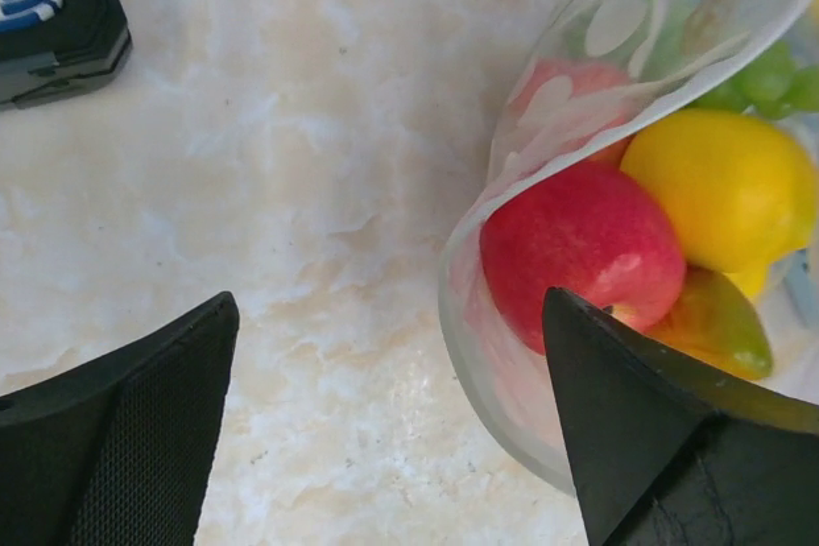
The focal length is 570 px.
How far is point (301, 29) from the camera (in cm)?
28.0
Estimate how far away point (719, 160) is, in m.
0.221
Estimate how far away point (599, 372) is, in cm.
11.3
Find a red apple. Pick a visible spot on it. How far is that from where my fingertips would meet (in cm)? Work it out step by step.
Where the fingertips would meet: at (393, 303), depth: about 14.9 cm
Red apple: at (579, 236), depth: about 19.8 cm
Forward = object depth - fingertip depth = 19.8 - 14.9 = 4.9 cm
Right of the fingertips: about 6.5 cm
Down from the fingertips: about -1.7 cm
Distance = sqrt(forward^2 + right^2 + down^2) = sqrt(4.9^2 + 6.5^2 + (-1.7)^2) = 8.3 cm
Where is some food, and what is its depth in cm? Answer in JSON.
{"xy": [711, 329], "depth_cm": 21.7}
